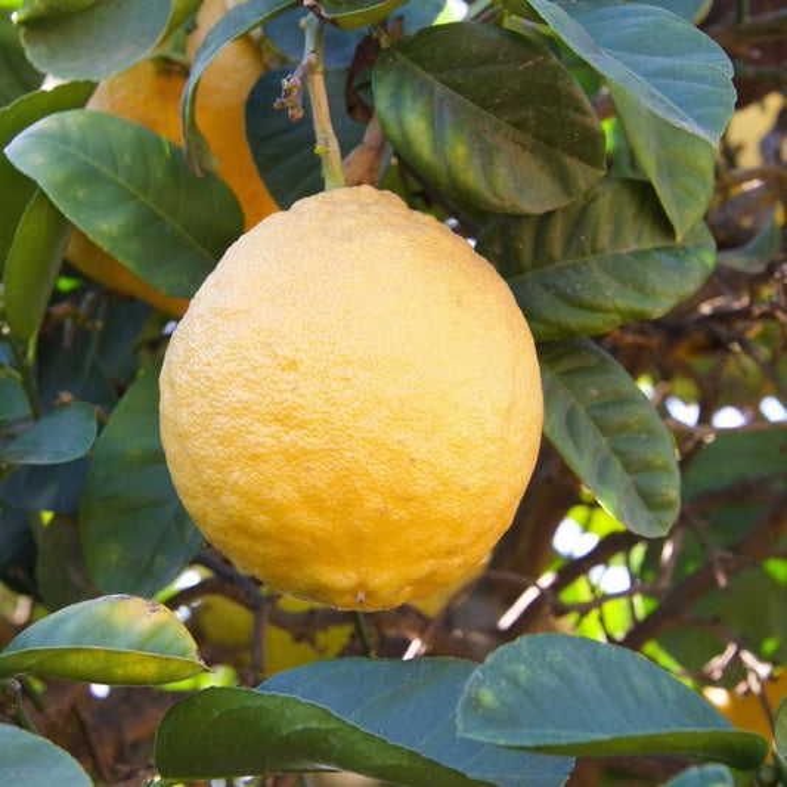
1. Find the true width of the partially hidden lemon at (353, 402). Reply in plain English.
To fit around the partially hidden lemon at (353, 402), the fingers should spread 0.082 m.
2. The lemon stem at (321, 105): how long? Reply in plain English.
End to end, the lemon stem at (321, 105) spans about 0.041 m.
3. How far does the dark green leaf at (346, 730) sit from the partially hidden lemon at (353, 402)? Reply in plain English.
A string stretched from the partially hidden lemon at (353, 402) to the dark green leaf at (346, 730) would measure 0.069 m.
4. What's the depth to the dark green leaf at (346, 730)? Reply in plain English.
In this image, the depth of the dark green leaf at (346, 730) is roughly 0.405 m.
